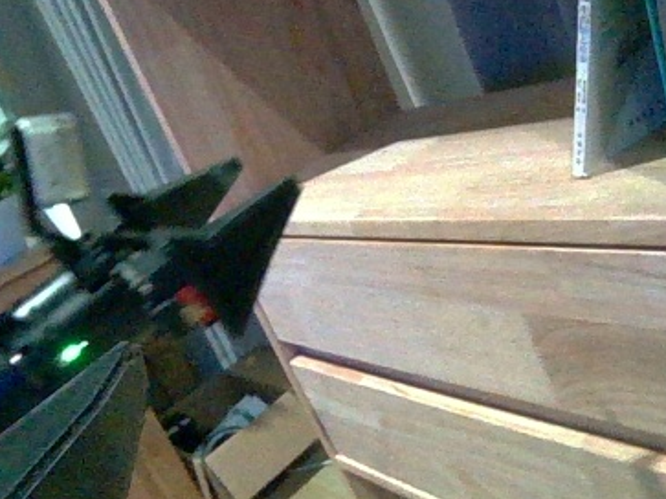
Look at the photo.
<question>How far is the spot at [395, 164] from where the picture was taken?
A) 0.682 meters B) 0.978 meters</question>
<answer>A</answer>
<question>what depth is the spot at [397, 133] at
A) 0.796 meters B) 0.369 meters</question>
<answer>A</answer>
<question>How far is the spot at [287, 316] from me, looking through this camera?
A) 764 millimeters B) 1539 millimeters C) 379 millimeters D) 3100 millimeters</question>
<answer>A</answer>
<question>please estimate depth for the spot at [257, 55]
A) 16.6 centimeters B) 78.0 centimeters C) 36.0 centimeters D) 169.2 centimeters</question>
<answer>B</answer>
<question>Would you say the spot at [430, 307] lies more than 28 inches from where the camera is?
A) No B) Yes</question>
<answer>A</answer>
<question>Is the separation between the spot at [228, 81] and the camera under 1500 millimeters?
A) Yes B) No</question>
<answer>A</answer>
